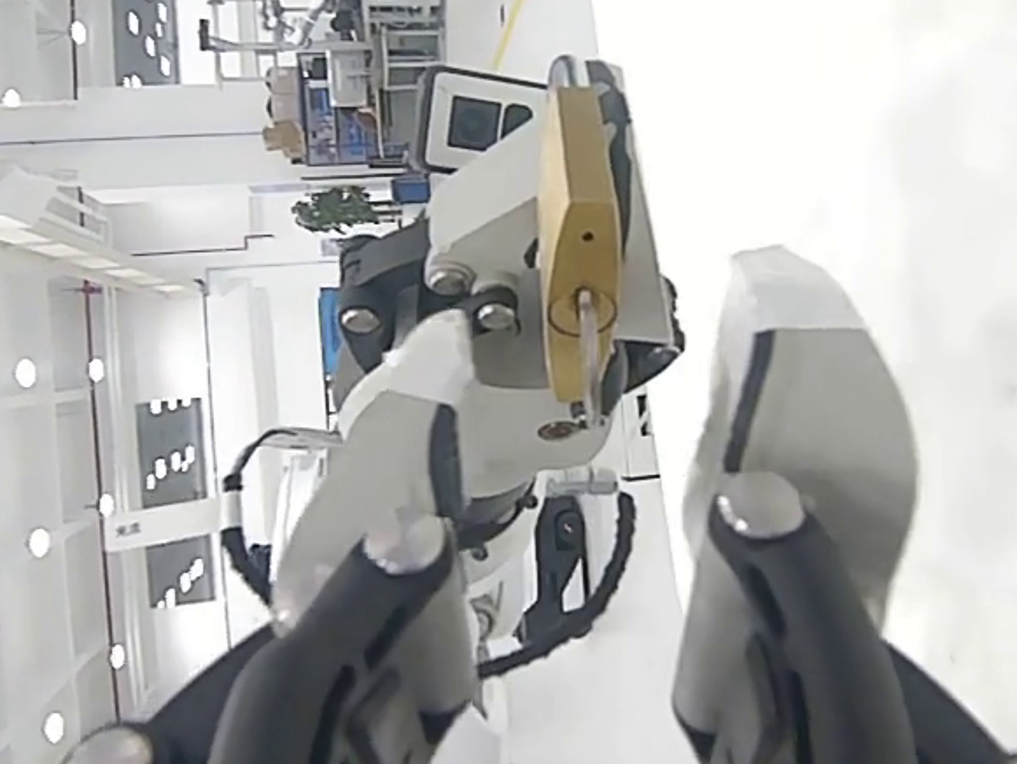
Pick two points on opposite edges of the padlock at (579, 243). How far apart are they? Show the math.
True size ≈ 5.7 cm
Edges: (579, 86), (579, 407)
Size in the image = 407 − 86 = 321 px
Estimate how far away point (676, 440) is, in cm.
61.7
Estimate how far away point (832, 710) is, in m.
0.069
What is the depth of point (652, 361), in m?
0.204
